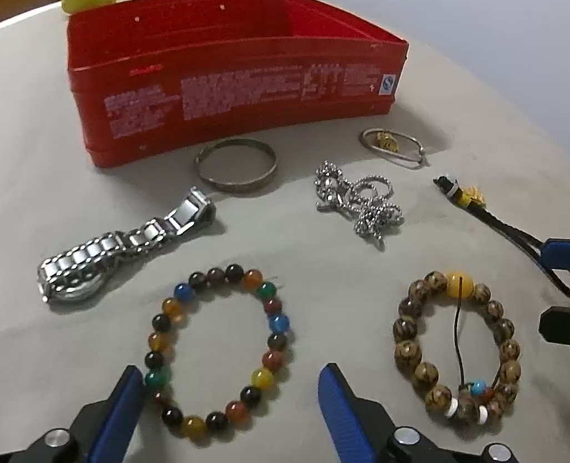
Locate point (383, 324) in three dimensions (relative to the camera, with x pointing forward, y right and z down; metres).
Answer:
(0.141, 0.044, 0.039)

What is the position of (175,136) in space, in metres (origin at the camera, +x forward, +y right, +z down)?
(0.198, -0.066, -0.061)

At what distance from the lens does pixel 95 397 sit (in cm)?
10.0

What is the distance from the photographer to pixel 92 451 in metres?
0.057

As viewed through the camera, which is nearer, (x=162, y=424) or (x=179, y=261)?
(x=162, y=424)

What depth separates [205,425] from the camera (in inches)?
3.99

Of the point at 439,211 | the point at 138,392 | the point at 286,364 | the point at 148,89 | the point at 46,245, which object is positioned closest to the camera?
the point at 138,392

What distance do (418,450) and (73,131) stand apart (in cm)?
27.3

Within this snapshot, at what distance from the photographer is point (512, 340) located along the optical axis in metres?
0.135

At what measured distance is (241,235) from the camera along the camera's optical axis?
16.3cm

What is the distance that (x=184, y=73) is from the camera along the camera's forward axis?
17.1 cm

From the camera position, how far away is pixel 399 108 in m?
0.293

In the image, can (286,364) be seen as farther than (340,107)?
No

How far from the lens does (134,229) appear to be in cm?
15.2

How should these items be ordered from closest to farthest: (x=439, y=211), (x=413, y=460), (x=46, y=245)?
(x=413, y=460) → (x=46, y=245) → (x=439, y=211)

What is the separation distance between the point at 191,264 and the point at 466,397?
136mm

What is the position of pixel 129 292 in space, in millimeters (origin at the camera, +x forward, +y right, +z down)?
(133, -66, 25)

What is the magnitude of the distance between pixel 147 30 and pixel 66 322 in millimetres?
341

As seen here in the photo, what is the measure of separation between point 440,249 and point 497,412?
9.4 centimetres

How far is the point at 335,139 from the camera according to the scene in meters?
0.234

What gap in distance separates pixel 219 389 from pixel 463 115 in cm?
36.0

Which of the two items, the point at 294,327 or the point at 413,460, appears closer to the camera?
the point at 413,460

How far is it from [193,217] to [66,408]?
10.3 cm
